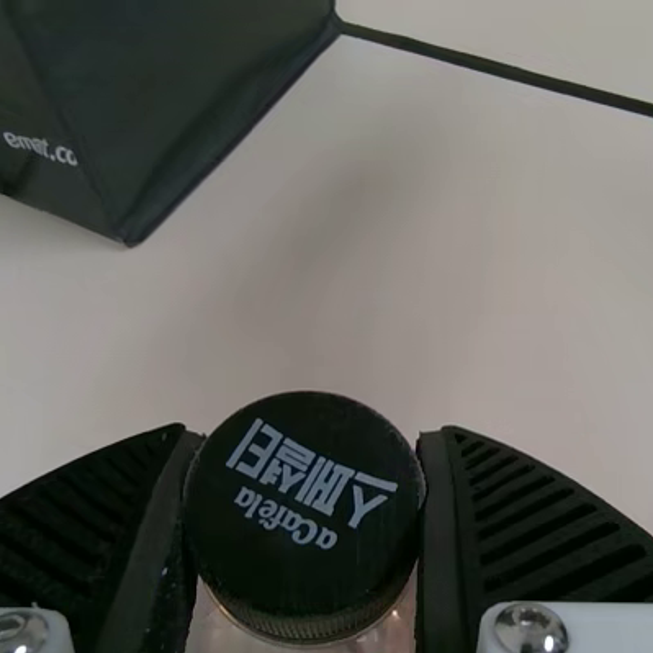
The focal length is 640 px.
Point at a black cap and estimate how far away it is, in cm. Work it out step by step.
Location: (303, 495)
Edges: (284, 638), (318, 393)
Apparent span = √((318 − 284)² + (638 − 393)²) = 247 px
Physical span ≈ 4.0 cm
Depth = focal length × physical span ÷ apparent span = 640 × 4.0 ÷ 247 = 10.4 cm
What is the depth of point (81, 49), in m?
0.336
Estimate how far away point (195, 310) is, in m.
0.393
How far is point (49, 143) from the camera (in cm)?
37.7
